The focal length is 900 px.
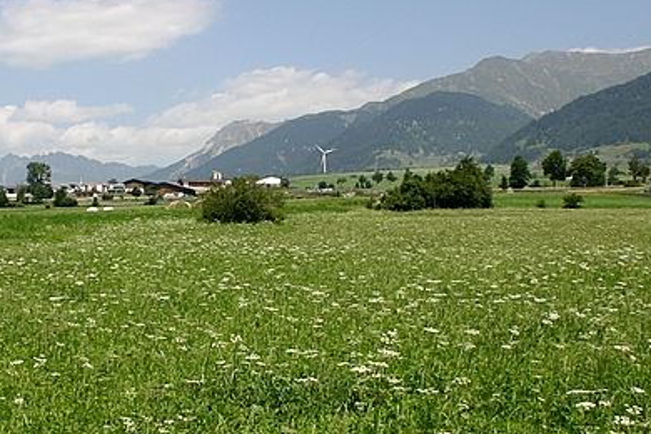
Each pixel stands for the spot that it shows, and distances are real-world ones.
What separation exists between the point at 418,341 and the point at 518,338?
172cm

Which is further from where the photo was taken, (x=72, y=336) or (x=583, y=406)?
(x=72, y=336)

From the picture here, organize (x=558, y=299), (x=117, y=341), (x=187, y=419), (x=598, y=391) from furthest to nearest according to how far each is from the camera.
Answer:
1. (x=558, y=299)
2. (x=117, y=341)
3. (x=598, y=391)
4. (x=187, y=419)

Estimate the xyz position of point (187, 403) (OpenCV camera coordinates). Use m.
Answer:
(-1.53, 2.06, 9.91)

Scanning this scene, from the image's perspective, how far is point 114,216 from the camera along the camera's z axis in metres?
74.4

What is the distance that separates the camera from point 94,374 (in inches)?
442

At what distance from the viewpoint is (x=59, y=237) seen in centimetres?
4813

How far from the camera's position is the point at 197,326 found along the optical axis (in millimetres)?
14766

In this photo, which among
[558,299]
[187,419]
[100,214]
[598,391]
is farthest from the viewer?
[100,214]

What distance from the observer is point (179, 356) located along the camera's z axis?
1243cm

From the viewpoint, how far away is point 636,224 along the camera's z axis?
194 ft

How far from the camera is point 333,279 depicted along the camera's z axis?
72.2 feet

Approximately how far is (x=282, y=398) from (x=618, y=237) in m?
36.2

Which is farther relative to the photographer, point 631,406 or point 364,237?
point 364,237

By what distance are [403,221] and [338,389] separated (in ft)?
177

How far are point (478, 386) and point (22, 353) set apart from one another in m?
6.24

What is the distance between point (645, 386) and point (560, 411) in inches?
73.4

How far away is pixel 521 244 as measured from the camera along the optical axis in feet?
124

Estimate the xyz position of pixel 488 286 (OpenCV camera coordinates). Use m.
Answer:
(3.46, 1.53, 21.05)

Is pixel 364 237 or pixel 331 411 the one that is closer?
pixel 331 411

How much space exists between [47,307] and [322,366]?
23.4 ft

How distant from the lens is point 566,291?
20685 millimetres

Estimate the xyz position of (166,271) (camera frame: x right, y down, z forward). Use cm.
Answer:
(-432, 148, 2407)
